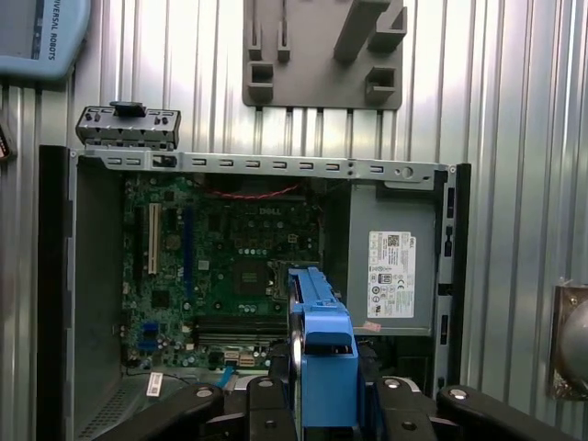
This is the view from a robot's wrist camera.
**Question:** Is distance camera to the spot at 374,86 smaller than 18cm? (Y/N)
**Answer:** N

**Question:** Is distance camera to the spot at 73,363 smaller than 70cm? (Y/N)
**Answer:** Y

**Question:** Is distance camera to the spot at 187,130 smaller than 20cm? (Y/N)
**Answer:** N

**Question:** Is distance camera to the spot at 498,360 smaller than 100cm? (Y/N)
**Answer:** Y

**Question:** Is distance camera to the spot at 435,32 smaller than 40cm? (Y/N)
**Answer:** N

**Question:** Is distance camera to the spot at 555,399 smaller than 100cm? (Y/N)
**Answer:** Y

